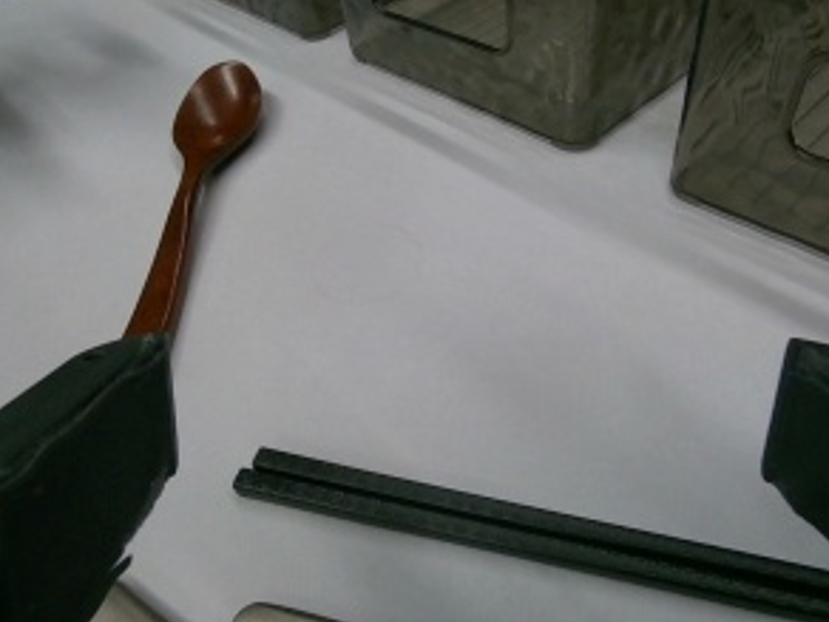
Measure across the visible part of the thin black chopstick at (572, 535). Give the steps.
Actual span ≈ 1.2 cm
Endpoints: (565, 567), (576, 517)
Apparent span = √((576 − 565)² + (567 − 517)²) = 51 px
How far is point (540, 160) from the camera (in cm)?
24.0
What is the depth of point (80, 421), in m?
0.06
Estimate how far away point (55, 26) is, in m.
0.43
